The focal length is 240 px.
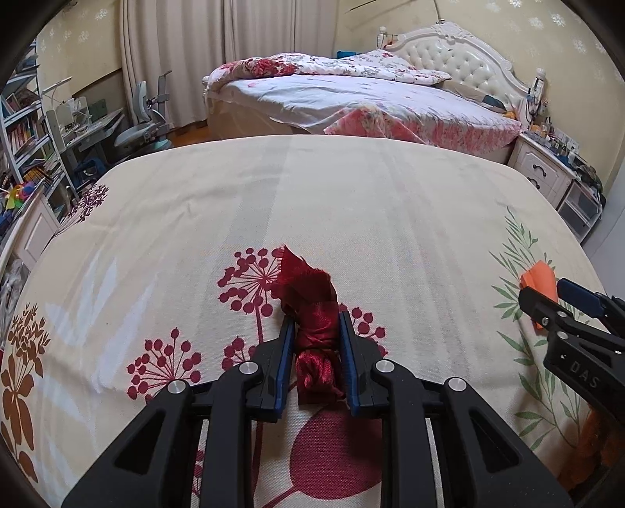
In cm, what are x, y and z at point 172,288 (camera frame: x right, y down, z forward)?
(-9.8, 1.8, 14.2)

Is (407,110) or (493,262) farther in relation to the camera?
(407,110)

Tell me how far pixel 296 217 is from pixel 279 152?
130mm

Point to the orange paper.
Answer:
(538,281)

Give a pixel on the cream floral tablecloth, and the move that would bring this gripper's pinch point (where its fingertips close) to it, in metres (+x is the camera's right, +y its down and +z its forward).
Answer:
(312, 195), offset (-0.003, -0.095, 0.079)

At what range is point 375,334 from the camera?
0.128 meters

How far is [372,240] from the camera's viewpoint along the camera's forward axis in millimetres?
176

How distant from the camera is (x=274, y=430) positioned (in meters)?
0.092

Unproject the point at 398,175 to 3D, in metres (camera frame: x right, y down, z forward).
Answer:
(0.092, -0.097, 0.242)

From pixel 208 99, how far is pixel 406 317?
6.756 ft

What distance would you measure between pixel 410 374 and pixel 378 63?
2.561 meters

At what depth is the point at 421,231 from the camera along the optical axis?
185 mm

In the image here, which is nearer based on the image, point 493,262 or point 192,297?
point 192,297

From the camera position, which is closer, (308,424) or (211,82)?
(308,424)

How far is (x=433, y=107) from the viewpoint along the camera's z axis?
0.644 metres

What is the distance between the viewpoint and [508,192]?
24.9cm

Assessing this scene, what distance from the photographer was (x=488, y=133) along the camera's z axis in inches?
32.45

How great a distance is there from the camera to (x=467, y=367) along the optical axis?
0.366ft

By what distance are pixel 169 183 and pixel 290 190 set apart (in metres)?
0.149
